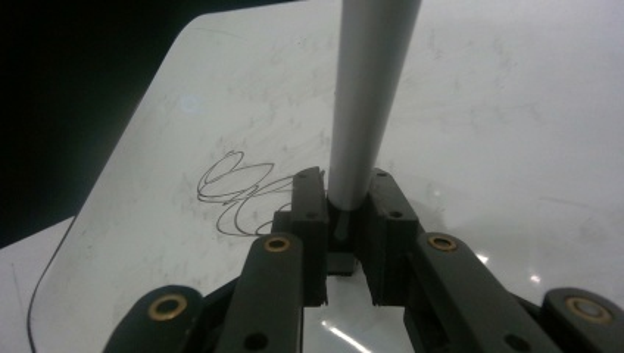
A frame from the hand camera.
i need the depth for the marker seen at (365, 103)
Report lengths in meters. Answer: 0.062 m.
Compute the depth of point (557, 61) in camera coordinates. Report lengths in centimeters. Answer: 10.3 cm.
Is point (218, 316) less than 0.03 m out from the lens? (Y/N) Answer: N.
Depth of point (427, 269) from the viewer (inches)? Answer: 2.5 in.
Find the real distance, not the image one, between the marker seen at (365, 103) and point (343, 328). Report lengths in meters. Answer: 0.083 m.
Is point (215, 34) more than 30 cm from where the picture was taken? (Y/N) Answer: N.
